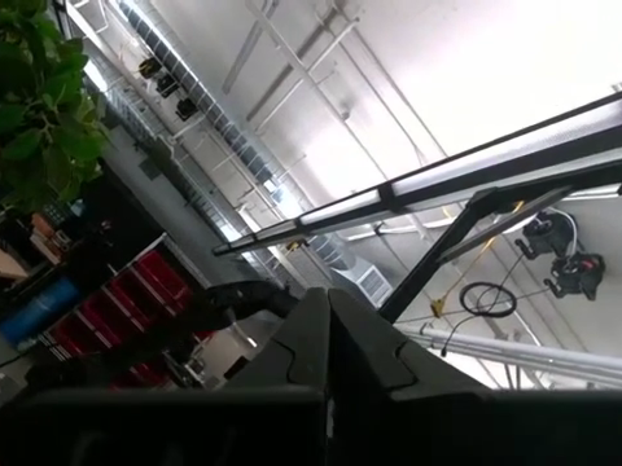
Is it the case that the spot at pixel (200,124) lies farther from the camera than the spot at pixel (537,167)?
A) No
B) Yes
Answer: B) Yes
Which one's further back, the spot at pixel (424,96) or the spot at pixel (316,121)?
A) the spot at pixel (316,121)
B) the spot at pixel (424,96)
Answer: A) the spot at pixel (316,121)
Check whether the distance from the camera to the spot at pixel (172,285) is below 40 ft.
A) Yes
B) No
Answer: A) Yes
How far does the spot at pixel (174,174) lie from the point of view of this shot?
A) 32.0 ft
B) 18.5 ft
Answer: B) 18.5 ft
How far away from the viewer does the spot at pixel (412,79) sit?
A) 101.0 ft
B) 46.1 ft
C) 9.6 ft
D) 21.0 ft
Answer: C) 9.6 ft
Can you measure the spot at pixel (412,79) to the spot at pixel (172,285)?
A) 12.7 ft
B) 6.6 ft
Answer: A) 12.7 ft
what is distance between the spot at pixel (200,124) and the spot at pixel (174,174)
A) 2.5 ft
B) 5.3 ft
Answer: A) 2.5 ft
